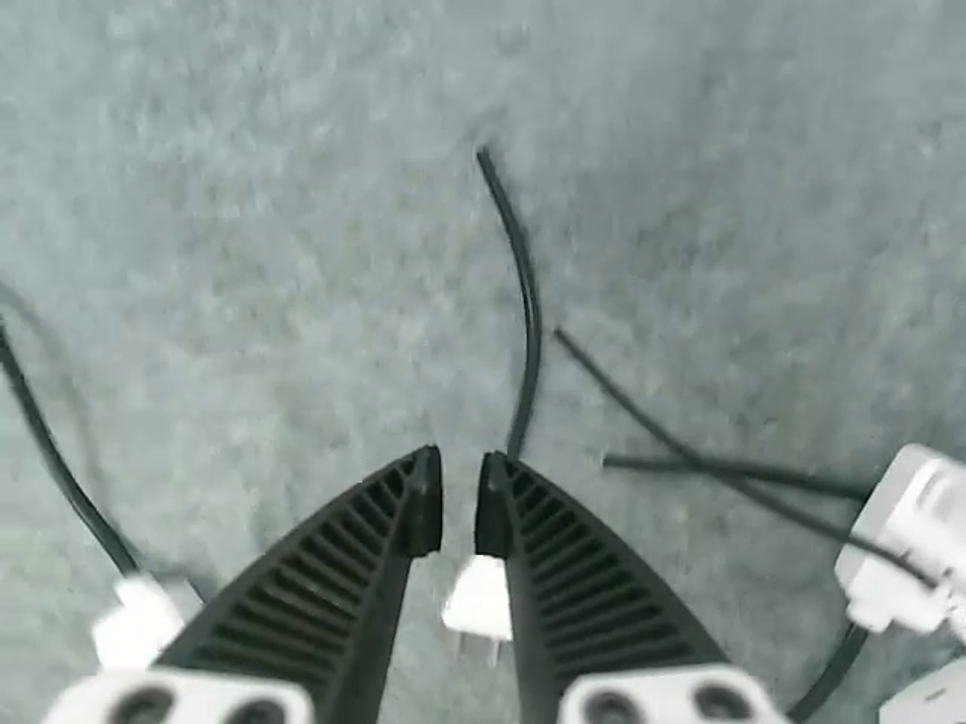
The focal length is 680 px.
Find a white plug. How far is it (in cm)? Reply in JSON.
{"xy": [156, 610], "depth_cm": 23.3}
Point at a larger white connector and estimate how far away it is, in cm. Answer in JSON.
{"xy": [913, 513], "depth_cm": 19.8}
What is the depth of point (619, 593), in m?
0.092
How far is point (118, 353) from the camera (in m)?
0.245
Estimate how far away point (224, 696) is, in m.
0.071
